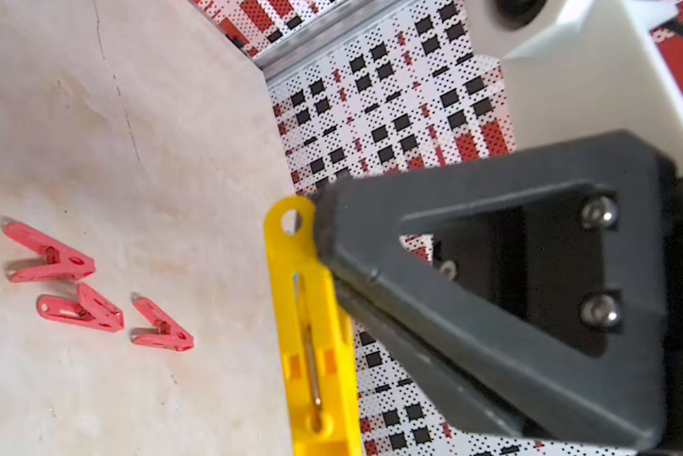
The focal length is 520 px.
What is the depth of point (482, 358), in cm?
9.9
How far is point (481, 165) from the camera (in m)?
0.10
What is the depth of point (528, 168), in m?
0.11
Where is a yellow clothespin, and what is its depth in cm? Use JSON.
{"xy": [319, 358], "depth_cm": 9.4}
